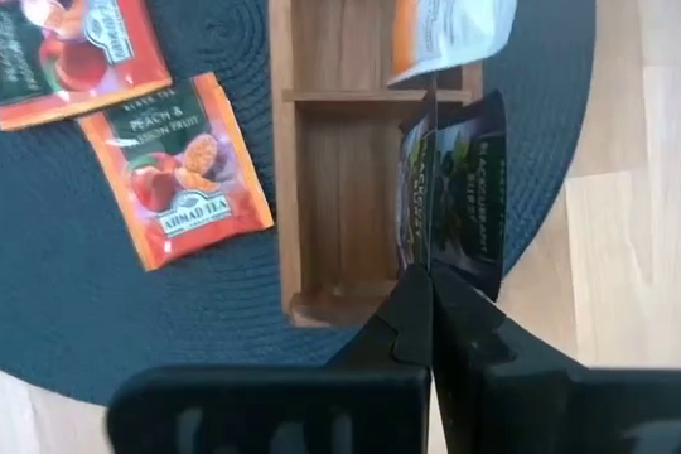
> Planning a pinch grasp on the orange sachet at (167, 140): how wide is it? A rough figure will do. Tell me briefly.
Looks like 63 mm.
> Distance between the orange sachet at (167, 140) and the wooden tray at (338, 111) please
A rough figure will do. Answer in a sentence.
I get 83 mm.
